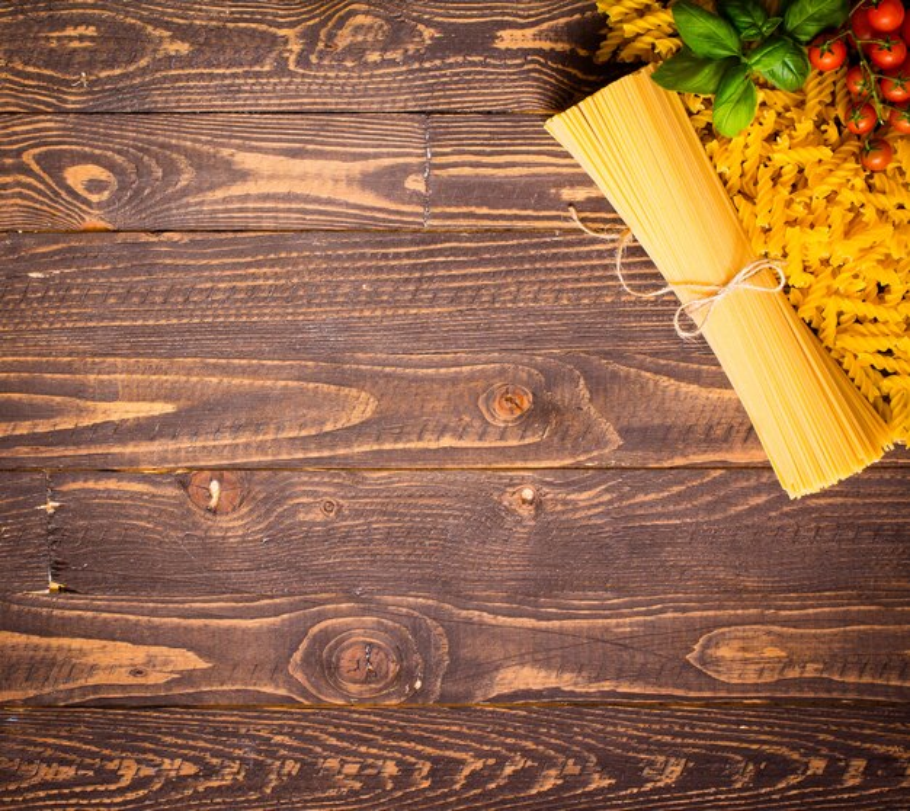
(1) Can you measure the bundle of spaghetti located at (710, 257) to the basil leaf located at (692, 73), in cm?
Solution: The distance is about 10.3 cm.
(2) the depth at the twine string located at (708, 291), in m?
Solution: Somewhere near 0.796 m.
